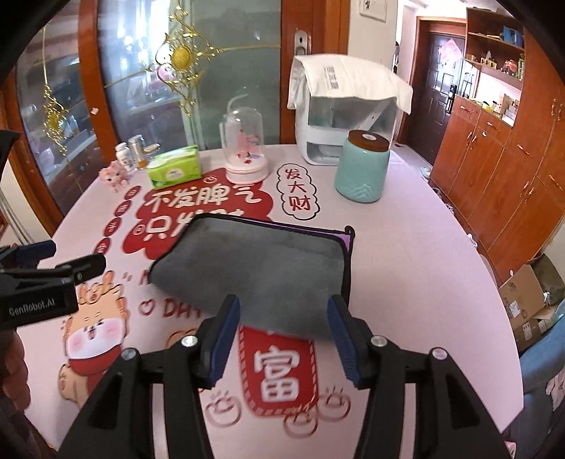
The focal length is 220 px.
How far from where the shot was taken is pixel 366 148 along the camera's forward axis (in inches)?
14.13

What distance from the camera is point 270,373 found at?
229 millimetres

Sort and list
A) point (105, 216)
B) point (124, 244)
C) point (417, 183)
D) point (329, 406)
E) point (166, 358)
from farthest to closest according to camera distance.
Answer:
point (417, 183), point (105, 216), point (124, 244), point (329, 406), point (166, 358)

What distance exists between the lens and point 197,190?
1.558 feet

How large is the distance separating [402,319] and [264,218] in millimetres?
300

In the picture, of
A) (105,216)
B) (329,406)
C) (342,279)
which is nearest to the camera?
(329,406)

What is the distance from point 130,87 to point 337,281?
813mm

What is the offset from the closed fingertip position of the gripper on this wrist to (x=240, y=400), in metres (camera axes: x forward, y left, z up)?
(0.074, 0.052, -0.152)

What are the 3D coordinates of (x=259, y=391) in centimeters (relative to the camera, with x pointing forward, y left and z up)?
(21.3, 2.8, -17.8)

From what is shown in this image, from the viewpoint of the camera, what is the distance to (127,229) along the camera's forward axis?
391 mm

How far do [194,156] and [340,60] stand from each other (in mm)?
423

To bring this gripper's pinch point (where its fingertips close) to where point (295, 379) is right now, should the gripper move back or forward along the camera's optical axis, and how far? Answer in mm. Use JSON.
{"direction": "forward", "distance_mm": 94}

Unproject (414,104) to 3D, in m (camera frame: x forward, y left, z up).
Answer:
(2.152, -1.844, 1.947)

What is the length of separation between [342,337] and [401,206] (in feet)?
1.474

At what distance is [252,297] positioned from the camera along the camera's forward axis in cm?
29.1

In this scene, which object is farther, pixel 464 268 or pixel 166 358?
pixel 464 268

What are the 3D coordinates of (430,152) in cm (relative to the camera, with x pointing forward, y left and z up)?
(220.3, -196.5, 120.1)

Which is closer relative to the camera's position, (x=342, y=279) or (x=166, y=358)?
(x=166, y=358)

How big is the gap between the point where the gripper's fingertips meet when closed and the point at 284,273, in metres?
0.189

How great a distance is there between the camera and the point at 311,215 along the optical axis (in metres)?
0.415

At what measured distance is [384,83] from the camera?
1.172 feet

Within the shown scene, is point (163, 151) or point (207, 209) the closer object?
point (207, 209)

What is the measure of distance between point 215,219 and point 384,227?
326mm

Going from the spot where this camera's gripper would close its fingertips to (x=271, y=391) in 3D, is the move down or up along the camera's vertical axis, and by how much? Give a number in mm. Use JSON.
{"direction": "down", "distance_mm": 141}

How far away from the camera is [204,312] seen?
279mm

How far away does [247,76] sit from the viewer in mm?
502

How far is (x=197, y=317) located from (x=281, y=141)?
24.05 inches
